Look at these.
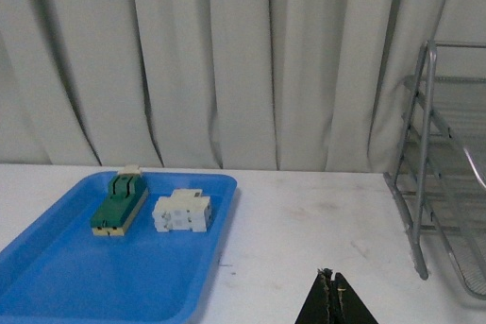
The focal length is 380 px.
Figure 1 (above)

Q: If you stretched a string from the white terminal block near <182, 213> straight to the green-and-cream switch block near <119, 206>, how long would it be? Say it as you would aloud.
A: ten centimetres
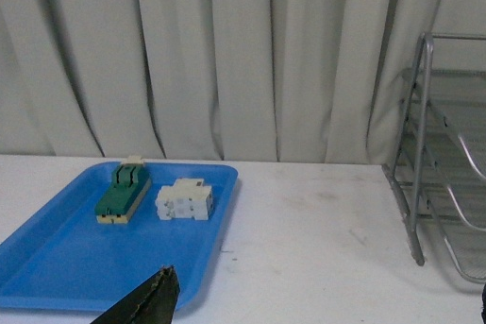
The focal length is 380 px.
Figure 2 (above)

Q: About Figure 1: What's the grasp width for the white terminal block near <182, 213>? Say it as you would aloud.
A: eight centimetres
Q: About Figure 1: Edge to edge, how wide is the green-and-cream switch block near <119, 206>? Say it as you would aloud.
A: five centimetres
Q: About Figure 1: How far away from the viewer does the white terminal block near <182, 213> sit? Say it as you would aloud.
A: fifty-four centimetres
